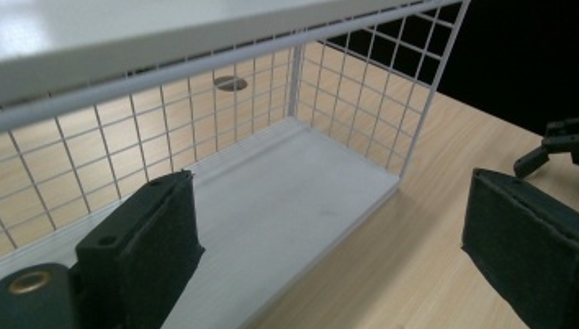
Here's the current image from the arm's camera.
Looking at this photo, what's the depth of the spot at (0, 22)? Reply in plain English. The camera is 0.087 metres from the spot at (0, 22).
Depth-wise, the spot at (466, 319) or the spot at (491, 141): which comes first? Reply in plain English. Pretty sure it's the spot at (466, 319).
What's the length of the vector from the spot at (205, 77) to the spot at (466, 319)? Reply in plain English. Somewhere around 0.432 metres.
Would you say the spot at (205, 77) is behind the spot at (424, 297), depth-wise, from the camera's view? Yes
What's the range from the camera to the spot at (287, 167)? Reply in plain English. Approximately 0.351 metres.
